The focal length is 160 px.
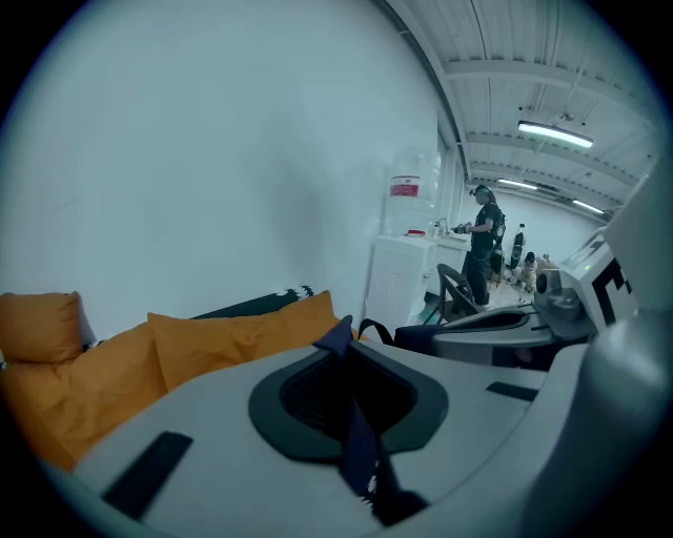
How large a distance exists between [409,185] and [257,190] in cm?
65.5

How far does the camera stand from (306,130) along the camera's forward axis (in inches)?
18.00

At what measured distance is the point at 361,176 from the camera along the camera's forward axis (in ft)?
2.308

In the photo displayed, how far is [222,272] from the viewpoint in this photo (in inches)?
16.18

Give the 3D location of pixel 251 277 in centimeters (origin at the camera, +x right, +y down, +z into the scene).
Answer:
(-27.6, 4.8, 48.1)

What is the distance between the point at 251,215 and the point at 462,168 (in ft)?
17.832

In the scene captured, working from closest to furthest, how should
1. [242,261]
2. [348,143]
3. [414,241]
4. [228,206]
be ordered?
[228,206], [242,261], [348,143], [414,241]

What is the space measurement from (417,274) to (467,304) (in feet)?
1.195

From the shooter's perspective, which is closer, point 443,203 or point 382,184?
point 382,184

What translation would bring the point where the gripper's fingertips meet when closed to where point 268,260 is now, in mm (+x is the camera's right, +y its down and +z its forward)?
(-235, -64, 397)

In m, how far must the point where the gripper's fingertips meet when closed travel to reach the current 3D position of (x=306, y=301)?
0.413

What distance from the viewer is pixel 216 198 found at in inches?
13.67

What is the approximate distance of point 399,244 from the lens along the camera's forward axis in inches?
29.57

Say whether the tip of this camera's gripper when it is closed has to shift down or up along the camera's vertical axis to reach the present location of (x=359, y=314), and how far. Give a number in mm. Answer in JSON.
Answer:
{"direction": "down", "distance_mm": 281}

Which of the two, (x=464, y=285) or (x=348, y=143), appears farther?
(x=464, y=285)

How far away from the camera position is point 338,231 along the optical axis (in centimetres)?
69.2

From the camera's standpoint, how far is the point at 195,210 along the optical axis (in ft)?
1.044

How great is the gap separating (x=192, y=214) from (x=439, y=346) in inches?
21.18

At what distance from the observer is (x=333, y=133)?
1.750ft

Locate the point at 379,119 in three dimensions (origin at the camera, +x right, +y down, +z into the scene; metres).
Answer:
(0.233, -0.794, 0.682)

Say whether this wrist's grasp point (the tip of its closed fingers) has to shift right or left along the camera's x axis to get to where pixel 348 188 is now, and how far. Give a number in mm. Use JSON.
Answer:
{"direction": "right", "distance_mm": 45}

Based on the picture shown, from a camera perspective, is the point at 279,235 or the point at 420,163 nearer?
the point at 279,235

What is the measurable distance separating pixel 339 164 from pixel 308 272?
1.531 ft

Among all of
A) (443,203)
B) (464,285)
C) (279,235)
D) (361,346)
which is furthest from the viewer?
(443,203)

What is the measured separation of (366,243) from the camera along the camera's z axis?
858 mm

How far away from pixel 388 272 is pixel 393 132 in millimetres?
870

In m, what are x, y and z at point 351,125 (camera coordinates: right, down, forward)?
(0.067, -0.616, 0.578)
